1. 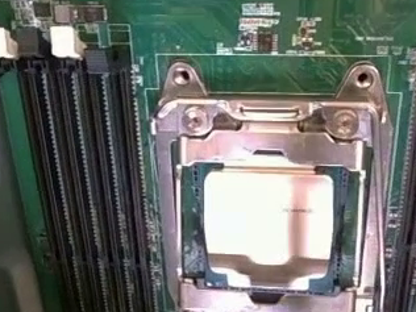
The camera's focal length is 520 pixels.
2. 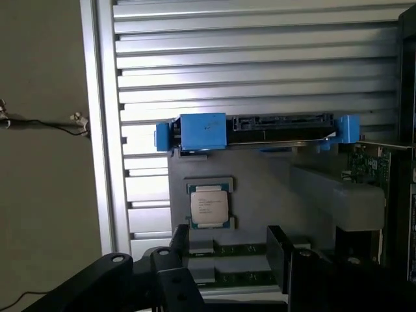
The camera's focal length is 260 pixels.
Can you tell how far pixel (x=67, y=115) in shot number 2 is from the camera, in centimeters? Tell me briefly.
Maybe 107.7 centimetres.

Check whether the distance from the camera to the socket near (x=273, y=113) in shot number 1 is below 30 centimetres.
yes

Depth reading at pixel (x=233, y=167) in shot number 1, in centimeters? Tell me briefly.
It's about 16.9 centimetres away.

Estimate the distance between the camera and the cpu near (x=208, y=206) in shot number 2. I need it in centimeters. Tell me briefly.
The depth is 28.5 centimetres.

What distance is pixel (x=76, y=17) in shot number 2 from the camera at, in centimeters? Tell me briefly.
104.3 centimetres.

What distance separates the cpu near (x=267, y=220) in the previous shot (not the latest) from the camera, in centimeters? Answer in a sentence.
The cpu near (x=267, y=220) in the previous shot (not the latest) sits about 17.2 centimetres away.

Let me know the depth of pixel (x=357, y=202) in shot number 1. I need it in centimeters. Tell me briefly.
It's roughly 16.8 centimetres from the lens.

